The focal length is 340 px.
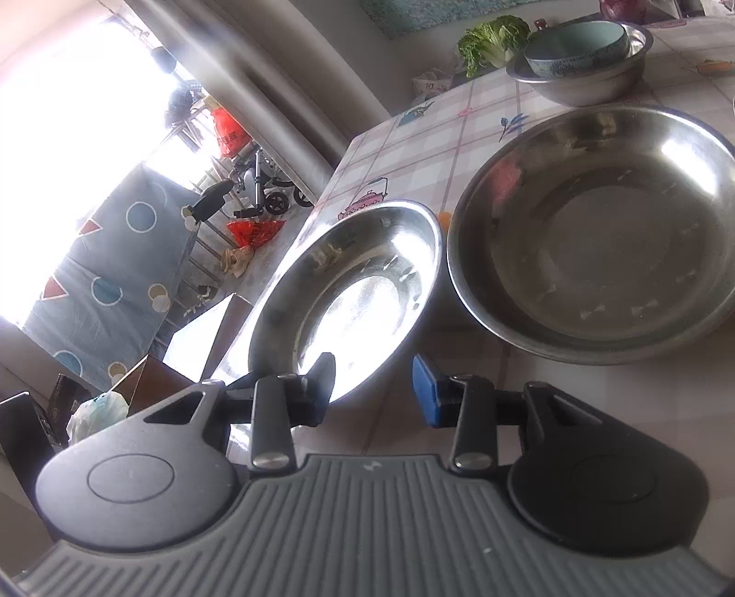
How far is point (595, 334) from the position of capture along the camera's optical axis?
0.144 m

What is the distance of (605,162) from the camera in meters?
0.189

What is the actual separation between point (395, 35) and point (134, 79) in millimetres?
1884

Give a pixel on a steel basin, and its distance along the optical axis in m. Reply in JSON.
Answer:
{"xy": [593, 86], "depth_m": 0.217}

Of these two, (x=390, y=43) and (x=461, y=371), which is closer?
(x=461, y=371)

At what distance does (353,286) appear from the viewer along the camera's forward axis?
29.1 centimetres

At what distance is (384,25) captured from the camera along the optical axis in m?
1.659

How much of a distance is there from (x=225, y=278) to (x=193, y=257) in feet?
1.018

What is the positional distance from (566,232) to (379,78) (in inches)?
69.14

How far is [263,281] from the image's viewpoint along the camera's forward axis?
179.3cm

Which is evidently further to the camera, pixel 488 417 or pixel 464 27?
pixel 464 27

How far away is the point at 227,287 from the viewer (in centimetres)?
210.8

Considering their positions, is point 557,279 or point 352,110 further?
point 352,110

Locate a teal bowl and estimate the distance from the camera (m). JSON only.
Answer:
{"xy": [575, 48], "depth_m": 0.250}

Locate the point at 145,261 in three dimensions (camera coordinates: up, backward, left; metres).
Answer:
(0.123, -1.878, 1.474)

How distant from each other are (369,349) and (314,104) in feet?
5.106

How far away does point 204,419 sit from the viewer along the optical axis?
6.7 cm

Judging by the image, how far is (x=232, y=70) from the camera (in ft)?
4.089

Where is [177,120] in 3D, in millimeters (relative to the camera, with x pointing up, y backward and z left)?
(1129, -1950, 1376)
